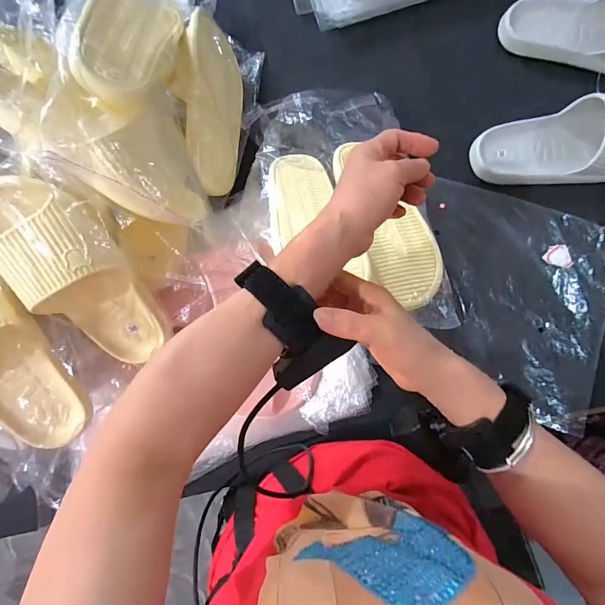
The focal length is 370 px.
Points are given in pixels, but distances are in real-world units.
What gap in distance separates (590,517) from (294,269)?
0.266 metres

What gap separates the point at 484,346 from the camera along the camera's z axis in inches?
20.23

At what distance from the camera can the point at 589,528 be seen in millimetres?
264

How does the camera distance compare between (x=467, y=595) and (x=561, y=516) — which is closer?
(x=467, y=595)

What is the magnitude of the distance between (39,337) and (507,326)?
575mm

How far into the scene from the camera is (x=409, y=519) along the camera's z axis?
0.245m

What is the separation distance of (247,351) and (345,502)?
145mm

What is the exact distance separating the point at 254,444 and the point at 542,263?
46.4cm

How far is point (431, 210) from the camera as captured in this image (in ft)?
1.805

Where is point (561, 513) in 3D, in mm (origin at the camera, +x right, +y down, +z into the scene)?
(185, 151, 276)

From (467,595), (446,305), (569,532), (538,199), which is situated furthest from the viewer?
(538,199)

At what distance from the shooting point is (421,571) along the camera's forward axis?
0.189 metres

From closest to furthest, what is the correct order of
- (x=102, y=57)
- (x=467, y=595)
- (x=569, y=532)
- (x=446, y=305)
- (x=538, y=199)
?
(x=467, y=595), (x=569, y=532), (x=102, y=57), (x=446, y=305), (x=538, y=199)

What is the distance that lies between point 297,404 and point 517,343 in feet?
1.014

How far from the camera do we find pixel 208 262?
0.475 m

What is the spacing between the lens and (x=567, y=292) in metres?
0.527

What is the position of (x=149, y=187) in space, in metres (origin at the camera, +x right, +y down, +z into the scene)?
(-0.159, -0.120, 0.382)

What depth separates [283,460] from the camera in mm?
448

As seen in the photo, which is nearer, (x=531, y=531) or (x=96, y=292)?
(x=531, y=531)

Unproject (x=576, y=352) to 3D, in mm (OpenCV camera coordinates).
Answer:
(369, 66, 518)

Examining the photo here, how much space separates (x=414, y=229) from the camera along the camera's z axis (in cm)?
48.3

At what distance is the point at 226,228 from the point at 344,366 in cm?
24.3
